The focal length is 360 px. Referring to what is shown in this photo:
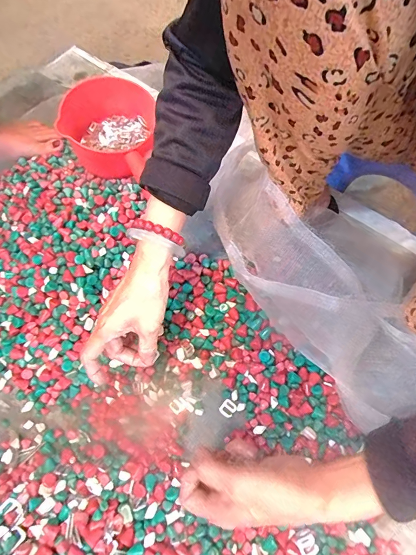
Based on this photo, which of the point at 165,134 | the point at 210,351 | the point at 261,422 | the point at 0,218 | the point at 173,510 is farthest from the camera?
the point at 0,218

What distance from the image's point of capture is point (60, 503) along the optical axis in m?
0.386

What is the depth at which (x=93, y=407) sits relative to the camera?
1.466 feet

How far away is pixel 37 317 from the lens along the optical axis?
483mm

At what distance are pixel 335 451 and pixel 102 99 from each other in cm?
62.1

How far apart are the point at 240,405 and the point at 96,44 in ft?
3.380

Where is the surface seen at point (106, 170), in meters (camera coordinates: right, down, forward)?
(-0.163, -0.171, 0.575)

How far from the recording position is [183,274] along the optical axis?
0.493 metres

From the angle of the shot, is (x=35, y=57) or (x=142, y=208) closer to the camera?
(x=142, y=208)

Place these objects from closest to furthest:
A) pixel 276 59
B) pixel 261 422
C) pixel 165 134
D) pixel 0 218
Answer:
1. pixel 276 59
2. pixel 165 134
3. pixel 261 422
4. pixel 0 218

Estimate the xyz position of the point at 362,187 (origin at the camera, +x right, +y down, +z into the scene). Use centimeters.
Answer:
(32.2, -18.7, 74.9)

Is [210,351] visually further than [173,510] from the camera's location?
Yes

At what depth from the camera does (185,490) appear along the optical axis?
0.326 metres

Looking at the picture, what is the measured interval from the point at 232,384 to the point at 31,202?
0.402m

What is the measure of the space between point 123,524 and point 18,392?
0.686 ft

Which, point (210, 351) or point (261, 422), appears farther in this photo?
point (210, 351)

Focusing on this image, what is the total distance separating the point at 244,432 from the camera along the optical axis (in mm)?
427

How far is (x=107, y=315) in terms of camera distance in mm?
351

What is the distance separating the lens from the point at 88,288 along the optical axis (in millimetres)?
471

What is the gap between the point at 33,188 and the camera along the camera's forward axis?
1.835 ft

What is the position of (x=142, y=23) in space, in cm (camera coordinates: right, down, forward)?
(-18.3, -71.5, 101.0)

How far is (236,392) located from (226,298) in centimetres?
12.0

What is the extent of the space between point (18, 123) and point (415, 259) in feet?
2.263
